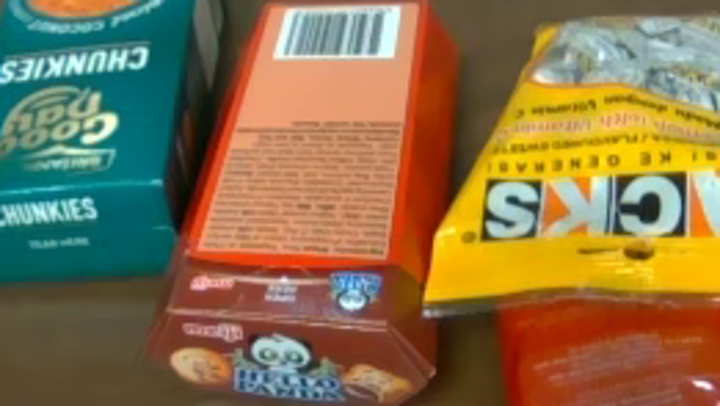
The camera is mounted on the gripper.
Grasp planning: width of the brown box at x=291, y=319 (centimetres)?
7.0 centimetres, roughly.
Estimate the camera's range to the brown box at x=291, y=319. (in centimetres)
23.3 centimetres from the camera.
